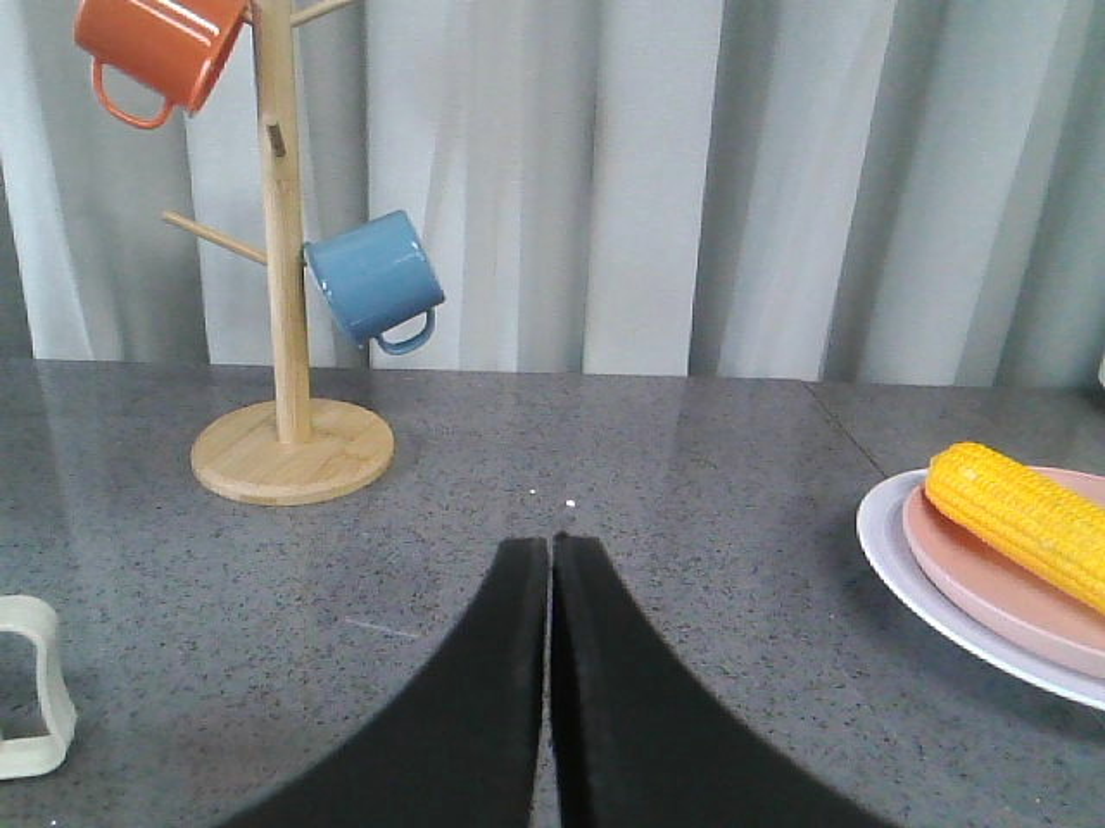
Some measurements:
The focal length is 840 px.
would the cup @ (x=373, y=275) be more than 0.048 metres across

yes

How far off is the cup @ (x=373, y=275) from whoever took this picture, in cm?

51.6 centimetres, roughly.

